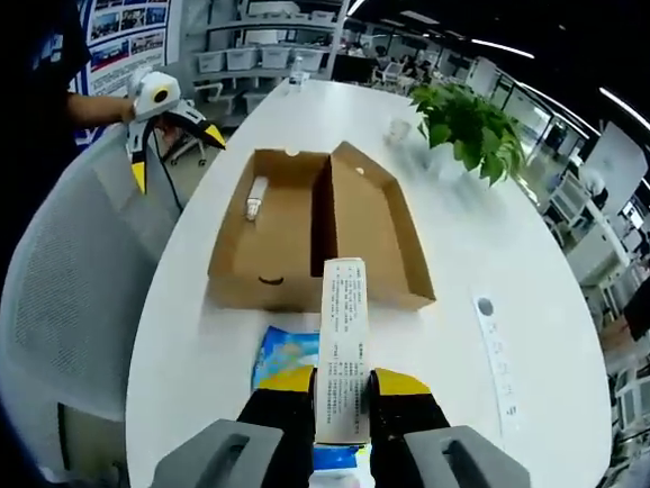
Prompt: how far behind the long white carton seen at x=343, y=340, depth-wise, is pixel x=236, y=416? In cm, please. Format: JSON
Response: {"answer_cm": 10.2}

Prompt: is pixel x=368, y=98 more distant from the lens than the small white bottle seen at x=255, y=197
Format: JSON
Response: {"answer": true}

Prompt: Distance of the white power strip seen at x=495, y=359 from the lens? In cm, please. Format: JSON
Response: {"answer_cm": 30.2}

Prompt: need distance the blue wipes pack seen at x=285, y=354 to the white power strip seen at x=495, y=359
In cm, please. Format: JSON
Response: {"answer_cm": 35.4}

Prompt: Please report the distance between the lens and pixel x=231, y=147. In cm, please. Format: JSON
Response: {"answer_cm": 59.6}

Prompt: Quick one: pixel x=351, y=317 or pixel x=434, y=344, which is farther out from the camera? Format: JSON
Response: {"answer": "pixel x=434, y=344"}

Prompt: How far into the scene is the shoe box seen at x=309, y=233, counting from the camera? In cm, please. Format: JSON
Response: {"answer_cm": 42.2}

